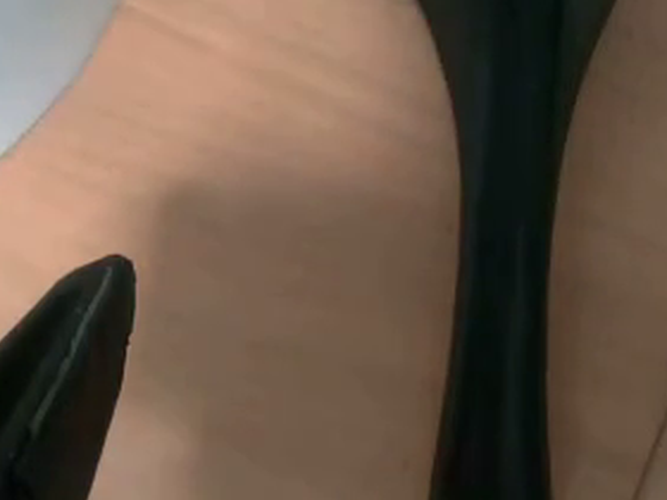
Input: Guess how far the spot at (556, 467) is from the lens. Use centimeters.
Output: 15.0 cm
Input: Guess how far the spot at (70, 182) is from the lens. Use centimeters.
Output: 17.3 cm
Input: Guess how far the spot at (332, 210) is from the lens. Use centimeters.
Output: 16.8 cm
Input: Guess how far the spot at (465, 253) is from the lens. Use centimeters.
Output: 15.2 cm
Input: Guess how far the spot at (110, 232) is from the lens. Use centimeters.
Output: 17.0 cm
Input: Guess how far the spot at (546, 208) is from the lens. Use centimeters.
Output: 15.1 cm
